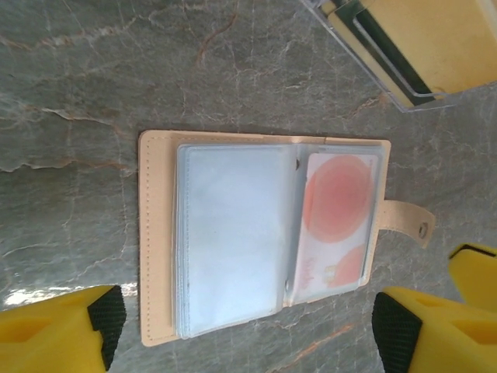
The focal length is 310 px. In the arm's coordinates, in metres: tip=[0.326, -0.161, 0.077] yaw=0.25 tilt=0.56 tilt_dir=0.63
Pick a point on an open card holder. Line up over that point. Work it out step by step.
Open card holder: at (233, 241)
Going straight down, the gripper lands at: (186, 235)
Error right in the image: about 0.024 m
Error up in the image: about -0.008 m
Image right, in the arm's axes = (cos(yaw), sin(yaw)) = (cos(0.25), sin(0.25)) = (0.969, 0.247)
Image up, in the arm's axes = (-sin(yaw), cos(yaw)) = (-0.247, 0.969)
Move = error right * image right + error up * image up = 0.024 * (0.969, 0.247) + (-0.008) * (-0.247, 0.969) = (0.025, -0.002) m
Goal = tip + move = (0.326, -0.161) + (0.025, -0.002) = (0.351, -0.163) m
Distance to move = sqrt(0.025^2 + (-0.002)^2) = 0.025 m
Lined up already (within 0.02 m)? 0.025 >= 0.02, so no
